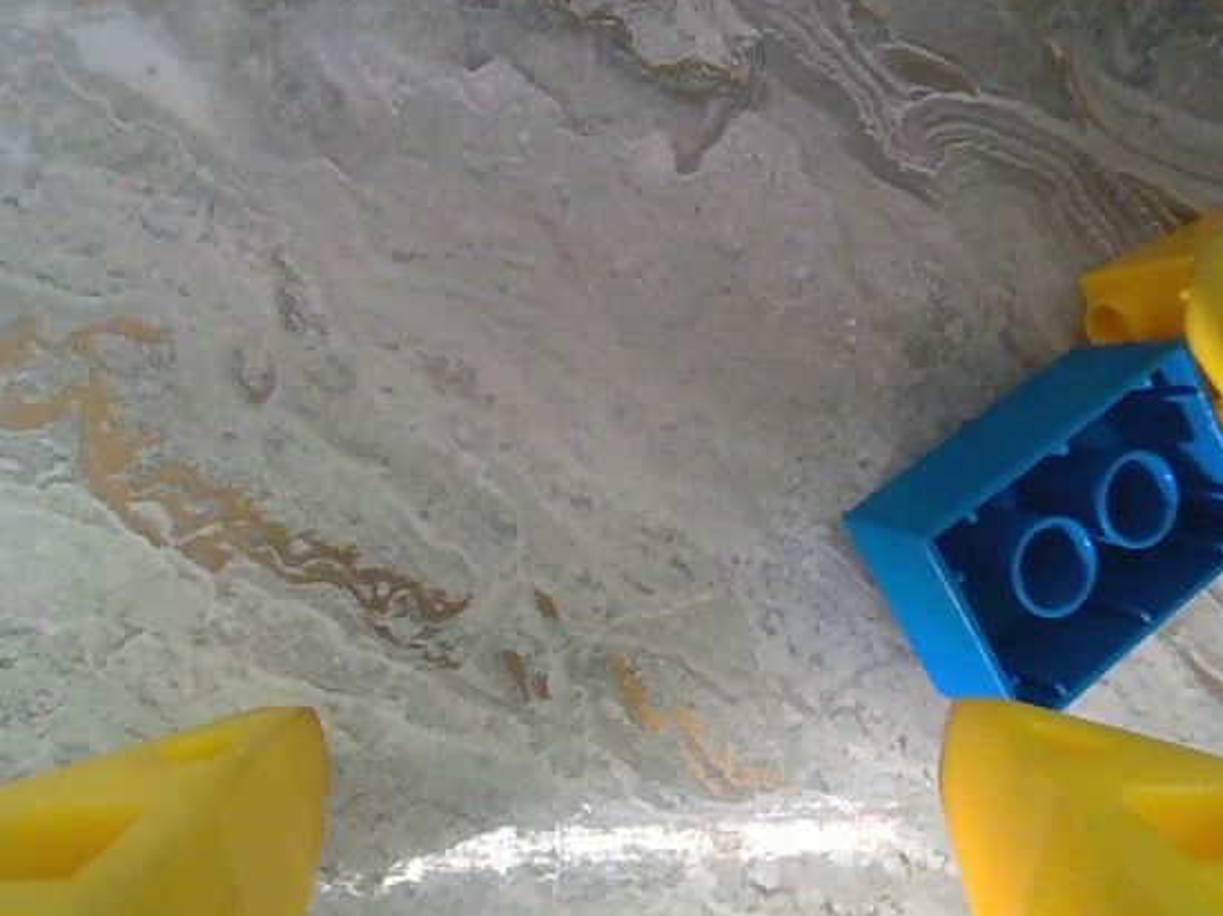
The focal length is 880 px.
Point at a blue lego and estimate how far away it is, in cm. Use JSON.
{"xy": [1039, 544], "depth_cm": 11.9}
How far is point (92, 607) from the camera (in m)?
0.102
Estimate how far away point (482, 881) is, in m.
0.115
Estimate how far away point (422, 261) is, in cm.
11.2
